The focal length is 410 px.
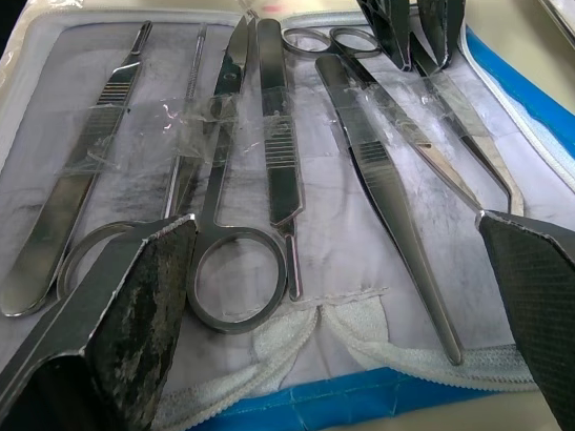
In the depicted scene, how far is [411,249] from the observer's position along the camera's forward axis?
0.329 ft

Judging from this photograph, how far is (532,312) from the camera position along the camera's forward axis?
7.9 centimetres

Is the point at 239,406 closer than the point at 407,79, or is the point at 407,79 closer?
the point at 239,406

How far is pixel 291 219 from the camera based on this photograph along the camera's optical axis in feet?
0.353

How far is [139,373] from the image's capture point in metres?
0.070

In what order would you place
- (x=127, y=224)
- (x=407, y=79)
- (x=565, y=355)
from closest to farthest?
(x=565, y=355), (x=127, y=224), (x=407, y=79)

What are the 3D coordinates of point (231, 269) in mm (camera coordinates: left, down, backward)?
(13, 13, -100)

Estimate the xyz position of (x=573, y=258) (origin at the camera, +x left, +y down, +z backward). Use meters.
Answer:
(-0.047, 0.007, -0.066)

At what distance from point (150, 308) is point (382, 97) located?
0.102m

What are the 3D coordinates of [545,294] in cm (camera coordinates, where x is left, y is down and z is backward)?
(-4.7, 1.4, -7.3)

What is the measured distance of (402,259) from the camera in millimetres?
99

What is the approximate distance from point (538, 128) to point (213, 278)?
0.354ft

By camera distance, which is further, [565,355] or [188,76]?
[188,76]

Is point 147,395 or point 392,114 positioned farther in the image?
point 392,114

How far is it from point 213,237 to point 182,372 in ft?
0.107

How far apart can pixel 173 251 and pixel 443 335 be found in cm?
6.1

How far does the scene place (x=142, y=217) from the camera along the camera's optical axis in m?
0.109

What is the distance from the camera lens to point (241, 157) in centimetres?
12.1

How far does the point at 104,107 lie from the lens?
0.138m

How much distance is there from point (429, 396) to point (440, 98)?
9.7 cm

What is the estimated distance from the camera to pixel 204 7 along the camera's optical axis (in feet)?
0.620

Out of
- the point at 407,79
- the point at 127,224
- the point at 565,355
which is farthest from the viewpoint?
the point at 407,79

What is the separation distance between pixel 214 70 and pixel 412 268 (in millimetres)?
101
